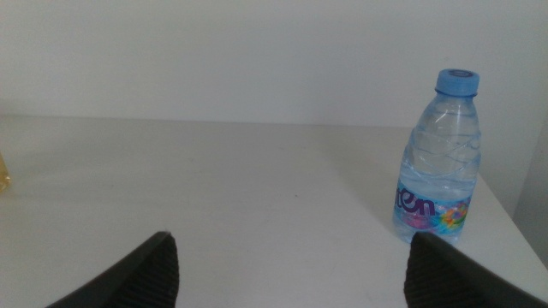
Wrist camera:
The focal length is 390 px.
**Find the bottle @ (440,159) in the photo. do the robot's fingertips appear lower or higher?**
lower

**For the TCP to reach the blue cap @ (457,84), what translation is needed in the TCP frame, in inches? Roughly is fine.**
5 inches to the right, 1 inch up, 8 inches forward

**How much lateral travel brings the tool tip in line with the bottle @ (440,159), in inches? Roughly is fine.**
5 inches to the right

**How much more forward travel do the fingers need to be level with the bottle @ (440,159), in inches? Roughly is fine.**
8 inches

